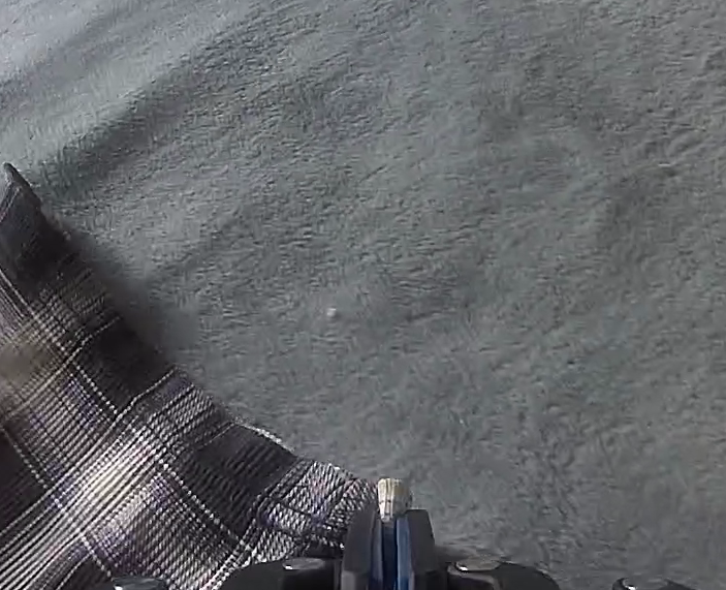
Depth difference? pixel (244, 17) vs. pixel (528, 410). No need to be exact.
12 centimetres.
Where along the depth axis is pixel (415, 64), counting from the camera? No need to be exact.
27 centimetres.
How far is pixel (86, 554) from me, looking through this camera? No need to be exact.
17 centimetres.
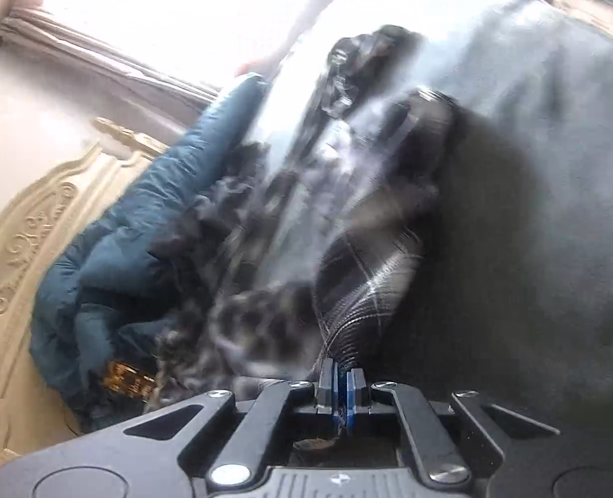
Where along the depth axis is pixel (170, 415), counting from the camera? No need to be exact.
8 centimetres.
How far is pixel (540, 448) from me, looking through this camera? No need to be exact.
5 centimetres.
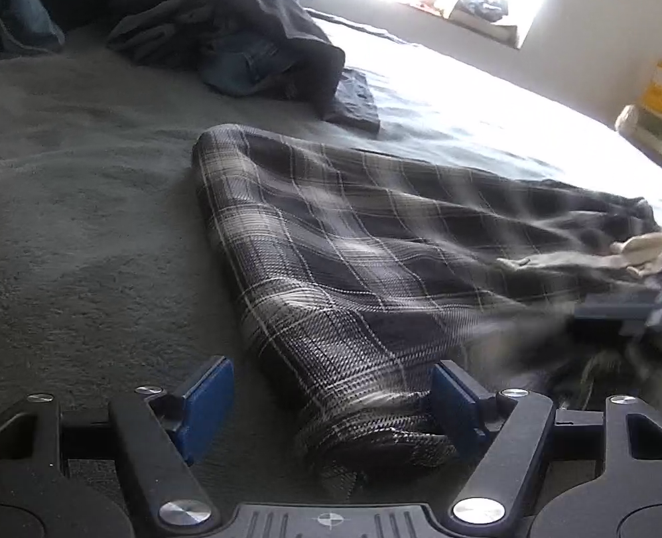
Where along the depth axis is pixel (245, 245), counting from the camera? No need to be exact.
22 centimetres.
How far is pixel (188, 131) from me, looking through this camera? No need to be exact.
36 centimetres.
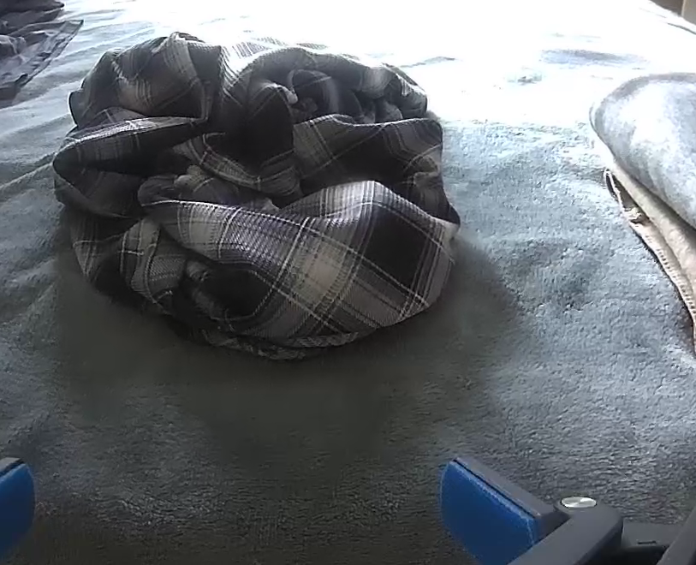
Where along the depth axis is pixel (258, 258), counting from the camera? No need to be exact.
25 centimetres.
How far is pixel (178, 504) from me, looking through this camera? No need to be exact.
21 centimetres.
